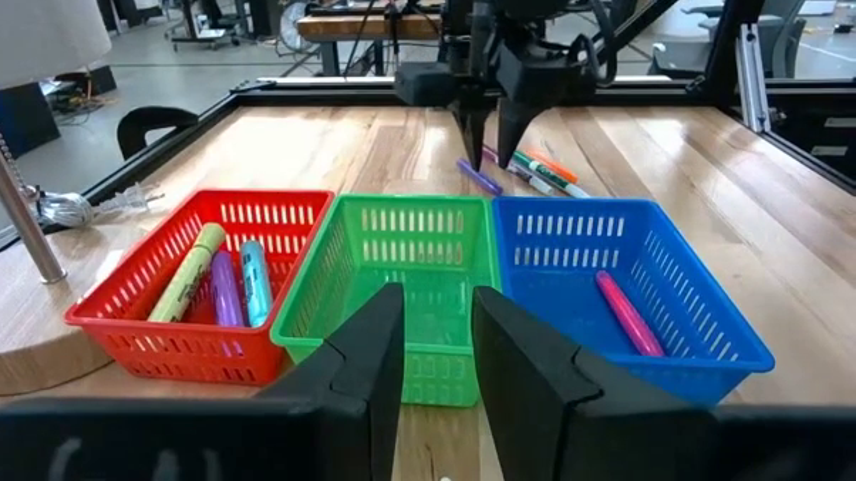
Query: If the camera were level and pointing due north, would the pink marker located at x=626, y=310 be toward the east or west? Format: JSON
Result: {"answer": "east"}
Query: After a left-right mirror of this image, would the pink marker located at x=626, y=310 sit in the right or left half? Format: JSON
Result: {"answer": "left"}
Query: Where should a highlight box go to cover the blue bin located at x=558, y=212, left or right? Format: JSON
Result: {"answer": "right"}
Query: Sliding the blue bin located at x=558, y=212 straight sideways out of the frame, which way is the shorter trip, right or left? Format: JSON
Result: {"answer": "right"}
